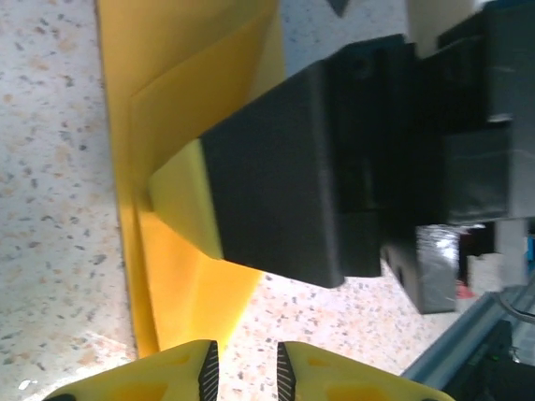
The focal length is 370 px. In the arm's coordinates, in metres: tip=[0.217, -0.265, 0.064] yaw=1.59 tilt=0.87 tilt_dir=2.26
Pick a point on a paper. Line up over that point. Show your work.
Paper: pixel (182, 280)
Where the gripper would land: (147, 319)
Error right in the picture ≈ 0.015 m
Error up in the picture ≈ 0.013 m
Picture right, in the arm's axes = (cos(yaw), sin(yaw)) = (cos(1.59), sin(1.59)) = (-0.019, 1.000)
Picture up, in the arm's axes = (-sin(yaw), cos(yaw)) = (-1.000, -0.019)
Move = error right × picture right + error up × picture up = 0.015 × (-0.019, 1.000) + 0.013 × (-1.000, -0.019) = (-0.013, 0.015) m
Goal = tip + move = (0.217, -0.265) + (-0.013, 0.015) = (0.204, -0.250) m
Distance to move = √((-0.013)² + 0.015²) = 0.01985 m
Lined up already (within 0.02 m)? 0.01985 < 0.02, so yes
